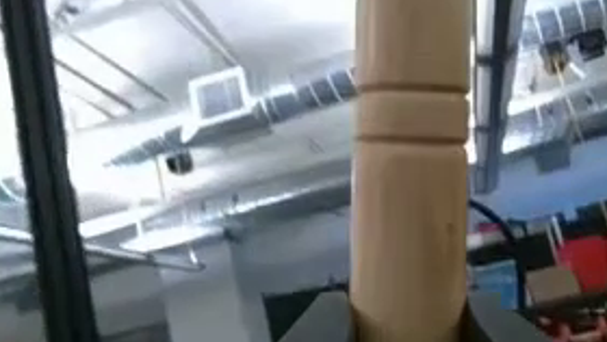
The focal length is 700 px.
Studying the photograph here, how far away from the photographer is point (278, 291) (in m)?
5.060

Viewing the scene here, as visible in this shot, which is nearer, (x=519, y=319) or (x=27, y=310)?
(x=519, y=319)

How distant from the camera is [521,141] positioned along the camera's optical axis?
4.580 m

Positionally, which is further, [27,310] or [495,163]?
[27,310]

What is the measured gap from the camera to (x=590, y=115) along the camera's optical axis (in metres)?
4.587

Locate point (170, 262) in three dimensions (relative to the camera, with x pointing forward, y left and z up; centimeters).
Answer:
(521.3, 98.5, -68.9)

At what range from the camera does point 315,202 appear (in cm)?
518.8

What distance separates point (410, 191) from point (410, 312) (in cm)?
1.6

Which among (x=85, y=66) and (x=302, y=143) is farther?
(x=302, y=143)

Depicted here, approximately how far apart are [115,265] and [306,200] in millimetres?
1497

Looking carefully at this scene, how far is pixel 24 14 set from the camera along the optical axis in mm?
662

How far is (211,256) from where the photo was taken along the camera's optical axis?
205.45 inches

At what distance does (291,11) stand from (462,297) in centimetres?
362.0

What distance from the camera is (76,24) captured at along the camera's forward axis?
10.930ft

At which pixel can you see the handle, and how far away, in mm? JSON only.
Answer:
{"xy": [408, 243], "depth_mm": 92}

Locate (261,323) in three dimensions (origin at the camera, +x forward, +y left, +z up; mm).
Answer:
(5044, 302, -1111)

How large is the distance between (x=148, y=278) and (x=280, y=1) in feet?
8.466

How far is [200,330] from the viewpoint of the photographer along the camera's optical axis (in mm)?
5085
